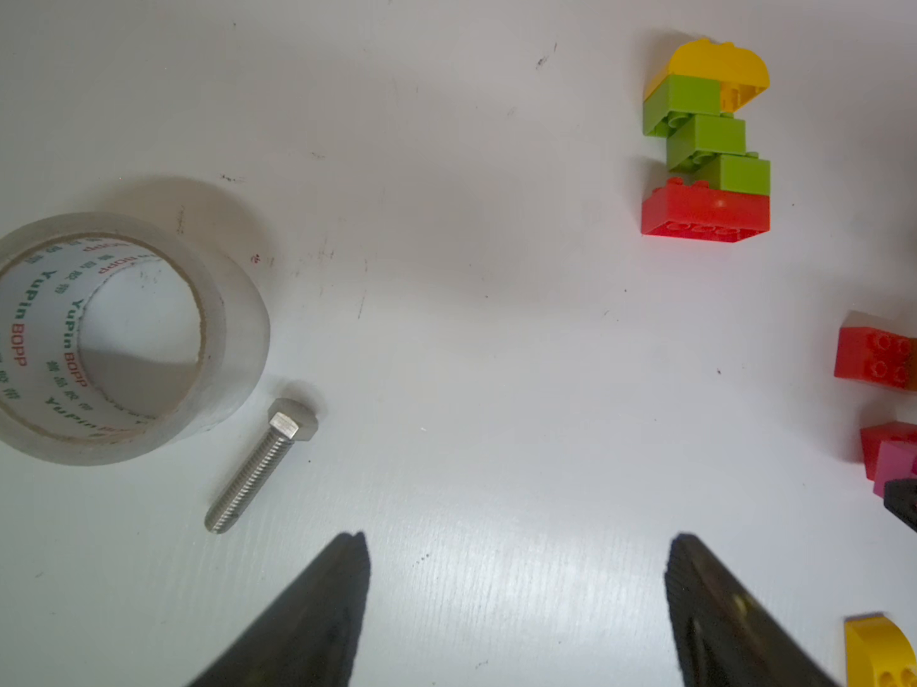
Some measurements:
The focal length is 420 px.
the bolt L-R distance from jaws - left 108 mm
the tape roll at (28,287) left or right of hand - left
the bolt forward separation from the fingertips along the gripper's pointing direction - 97 mm
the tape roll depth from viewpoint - 176 mm
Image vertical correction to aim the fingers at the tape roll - up
